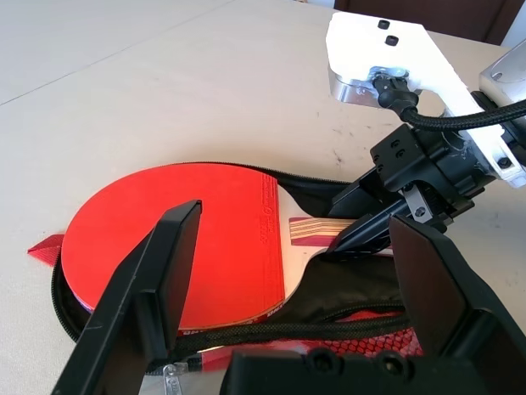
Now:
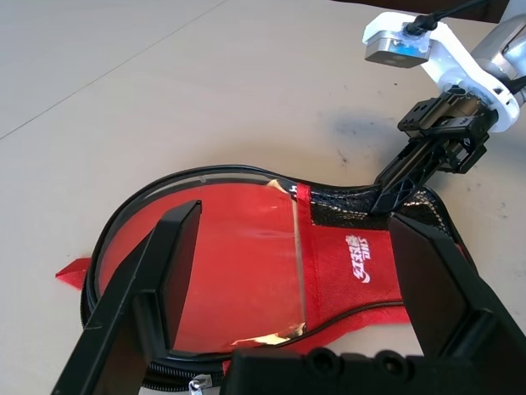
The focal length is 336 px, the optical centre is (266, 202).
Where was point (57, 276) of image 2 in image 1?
[29, 252]
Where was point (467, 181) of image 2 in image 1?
hidden
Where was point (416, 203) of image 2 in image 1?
hidden
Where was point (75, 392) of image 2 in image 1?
on the gripper
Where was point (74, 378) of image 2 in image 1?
on the gripper
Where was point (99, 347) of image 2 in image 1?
on the gripper
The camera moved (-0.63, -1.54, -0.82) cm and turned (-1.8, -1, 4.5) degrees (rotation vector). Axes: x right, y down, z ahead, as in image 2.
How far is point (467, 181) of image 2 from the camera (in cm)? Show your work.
Match in image 1: hidden, so can't triangulate
Depth: about 33.0 cm
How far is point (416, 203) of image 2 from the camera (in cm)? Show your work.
Match in image 1: hidden, so can't triangulate
Depth: about 29.1 cm
